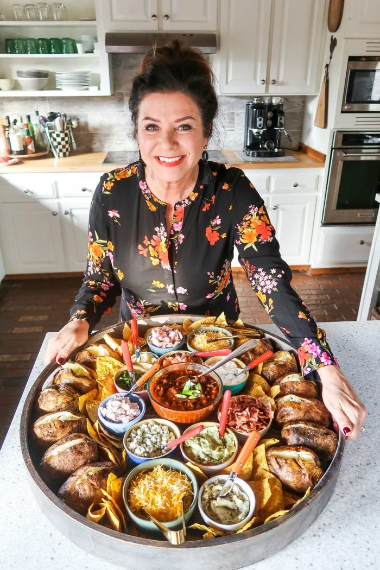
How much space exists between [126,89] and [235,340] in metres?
3.23

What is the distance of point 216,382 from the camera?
109 centimetres

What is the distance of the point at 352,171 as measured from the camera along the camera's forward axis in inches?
140

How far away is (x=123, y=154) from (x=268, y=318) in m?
1.96

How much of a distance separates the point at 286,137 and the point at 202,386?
3606 millimetres

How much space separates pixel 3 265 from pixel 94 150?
135 centimetres

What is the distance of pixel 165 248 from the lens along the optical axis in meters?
1.46

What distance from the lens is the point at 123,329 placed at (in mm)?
1334

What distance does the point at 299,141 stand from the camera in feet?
13.6

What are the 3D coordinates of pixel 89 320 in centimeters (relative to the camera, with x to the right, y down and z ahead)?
(-31, 11, 132)

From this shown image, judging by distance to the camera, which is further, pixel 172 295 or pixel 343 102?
pixel 343 102

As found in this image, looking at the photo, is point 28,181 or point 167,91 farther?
point 28,181

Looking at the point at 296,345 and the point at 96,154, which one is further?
the point at 96,154

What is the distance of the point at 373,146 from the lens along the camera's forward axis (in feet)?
11.4

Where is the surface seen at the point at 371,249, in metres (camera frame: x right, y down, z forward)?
(1.08, -0.21, 2.53)

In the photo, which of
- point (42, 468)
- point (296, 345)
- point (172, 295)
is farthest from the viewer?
point (172, 295)

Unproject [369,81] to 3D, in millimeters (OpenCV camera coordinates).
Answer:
(1389, -1574, 3305)

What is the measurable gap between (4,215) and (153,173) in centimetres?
251

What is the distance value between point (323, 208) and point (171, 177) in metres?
2.67

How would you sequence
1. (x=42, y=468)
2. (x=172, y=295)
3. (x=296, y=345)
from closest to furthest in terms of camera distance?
(x=42, y=468) → (x=296, y=345) → (x=172, y=295)

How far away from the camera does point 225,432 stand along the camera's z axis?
959 millimetres

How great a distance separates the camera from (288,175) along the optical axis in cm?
356

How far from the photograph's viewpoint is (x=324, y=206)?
12.0 ft
